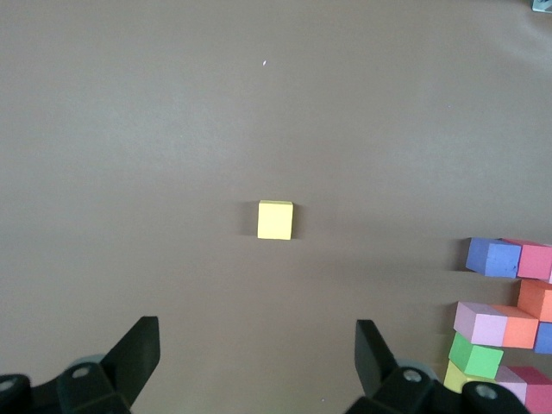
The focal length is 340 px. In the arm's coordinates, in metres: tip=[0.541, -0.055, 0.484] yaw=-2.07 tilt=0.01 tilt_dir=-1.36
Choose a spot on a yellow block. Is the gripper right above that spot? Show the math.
Yellow block: pixel (274, 213)
Spot straight below the gripper: (271, 226)
Offset right in the picture ≈ 0.006 m
Offset up in the picture ≈ 0.023 m
Picture right, in the arm's axes = (cos(yaw), sin(yaw)) = (cos(-2.07), sin(-2.07)) = (-0.479, -0.878)
Picture up, in the arm's axes = (-sin(yaw), cos(yaw)) = (0.878, -0.479)
Move = offset right × picture right + offset up × picture up = 0.006 × (-0.479, -0.878) + 0.023 × (0.878, -0.479) = (0.017, -0.016) m
New position = tip + move = (0.541, -0.055) + (0.017, -0.016) = (0.558, -0.071) m
Length of the move = √(0.017² + (-0.016)²) = 0.023 m
Lined up (within 0.02 m)? 0.023 ≥ 0.02, so no
